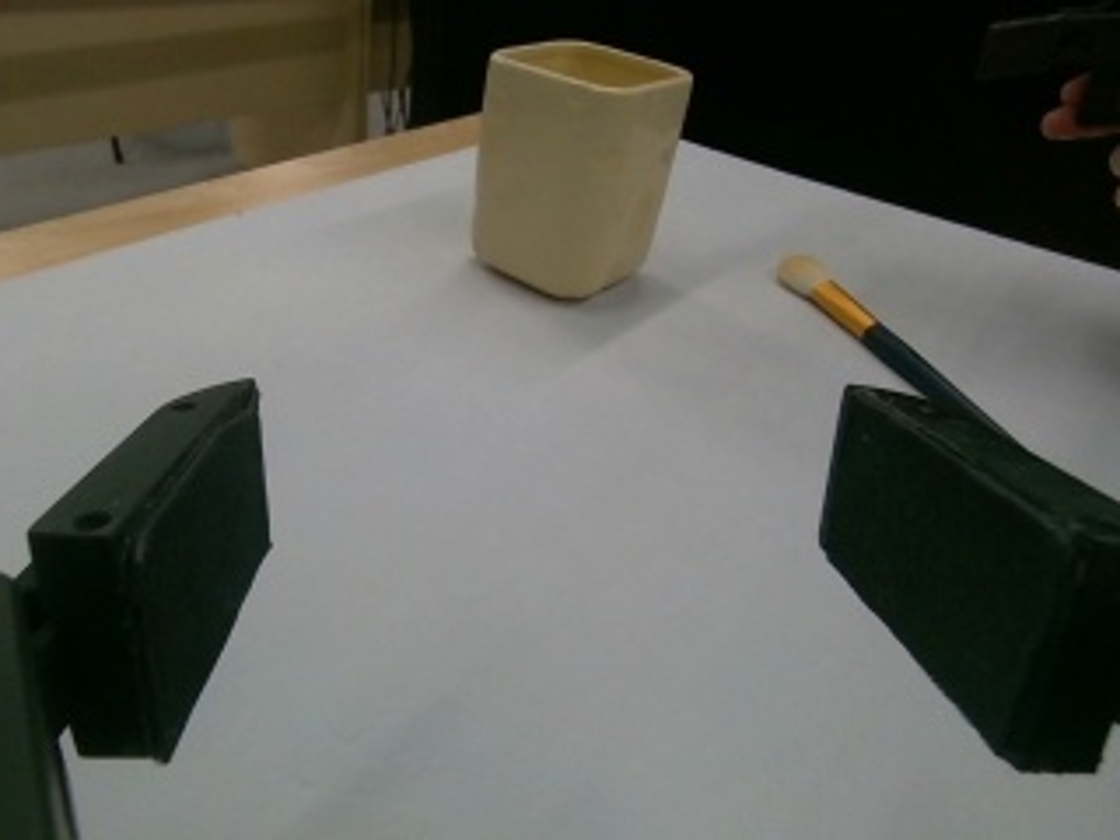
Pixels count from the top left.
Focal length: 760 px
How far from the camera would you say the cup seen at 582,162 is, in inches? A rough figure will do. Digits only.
14

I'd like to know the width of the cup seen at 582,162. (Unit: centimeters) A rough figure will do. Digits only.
10

